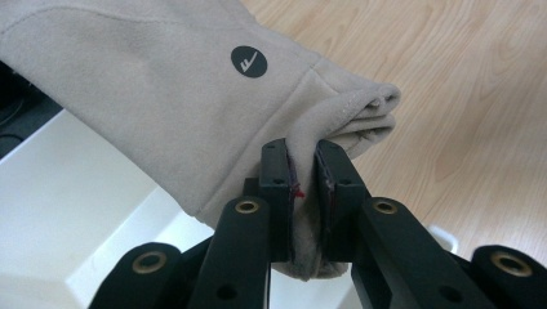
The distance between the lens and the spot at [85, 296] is 28.9cm.
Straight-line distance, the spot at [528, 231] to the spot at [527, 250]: 1.9cm.
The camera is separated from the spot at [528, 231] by 25.1cm.
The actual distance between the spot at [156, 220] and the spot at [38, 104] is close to 167.8cm.
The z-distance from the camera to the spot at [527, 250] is 24.3cm.
